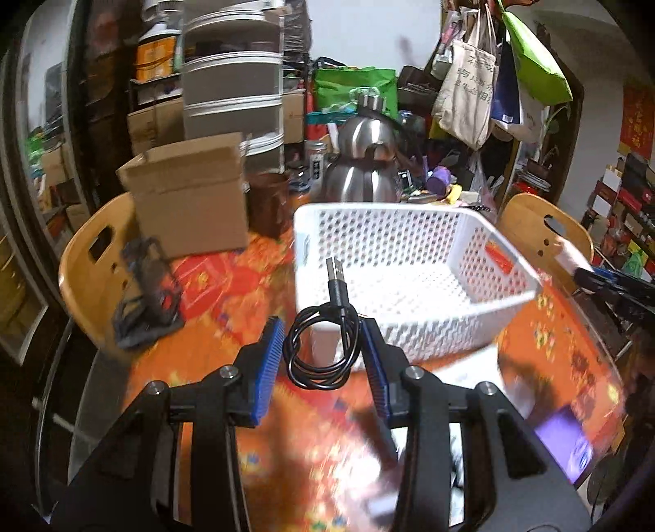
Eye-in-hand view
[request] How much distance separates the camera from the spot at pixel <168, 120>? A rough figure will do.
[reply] 28 inches
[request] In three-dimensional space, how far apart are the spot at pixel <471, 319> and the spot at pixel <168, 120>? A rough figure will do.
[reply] 42 inches
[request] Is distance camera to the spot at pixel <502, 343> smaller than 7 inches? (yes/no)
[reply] no
